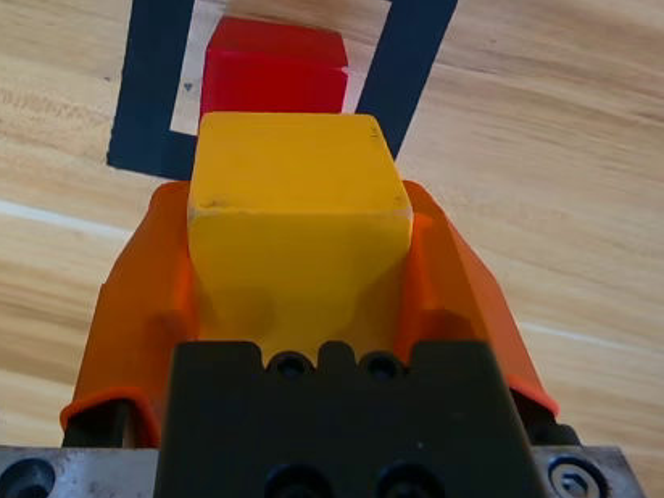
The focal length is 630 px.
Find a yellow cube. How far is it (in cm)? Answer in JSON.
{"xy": [298, 199], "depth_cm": 11.4}
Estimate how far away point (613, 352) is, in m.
0.264
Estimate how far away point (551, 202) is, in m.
0.233
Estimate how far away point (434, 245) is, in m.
0.116
